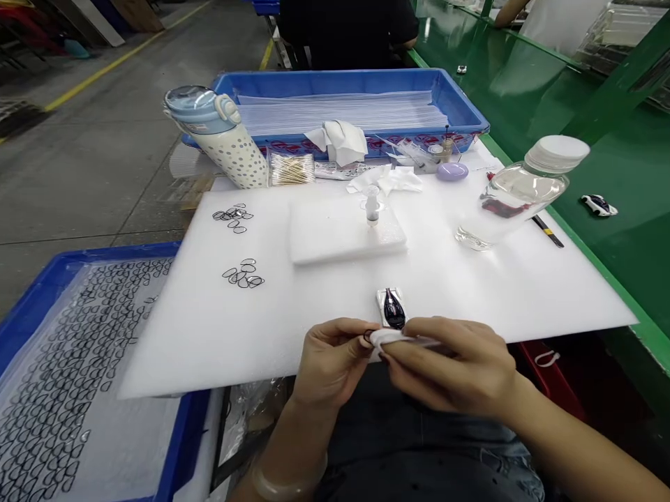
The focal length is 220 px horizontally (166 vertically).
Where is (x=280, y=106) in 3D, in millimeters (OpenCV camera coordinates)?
(-129, -491, 616)

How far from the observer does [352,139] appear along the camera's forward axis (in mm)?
384

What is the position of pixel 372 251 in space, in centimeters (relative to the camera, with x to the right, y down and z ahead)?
(5.1, 0.2, 28.4)

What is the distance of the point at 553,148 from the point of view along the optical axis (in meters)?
0.14

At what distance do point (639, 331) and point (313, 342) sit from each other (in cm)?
42.9

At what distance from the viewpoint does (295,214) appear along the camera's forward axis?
33.1 centimetres

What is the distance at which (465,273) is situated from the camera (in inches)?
10.74

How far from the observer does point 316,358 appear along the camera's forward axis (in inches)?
8.01

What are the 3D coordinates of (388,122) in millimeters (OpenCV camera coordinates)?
(135, -418, 529)

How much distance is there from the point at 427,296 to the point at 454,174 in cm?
29.7

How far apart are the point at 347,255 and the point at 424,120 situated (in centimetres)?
53.3

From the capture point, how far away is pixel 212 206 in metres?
0.42

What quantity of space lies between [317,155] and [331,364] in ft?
1.54

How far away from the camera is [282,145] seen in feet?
1.42

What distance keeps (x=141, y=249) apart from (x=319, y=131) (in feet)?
1.78

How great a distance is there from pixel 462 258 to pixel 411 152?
0.28 metres

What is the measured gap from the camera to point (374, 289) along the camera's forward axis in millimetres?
287

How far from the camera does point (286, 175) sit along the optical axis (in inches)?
17.01
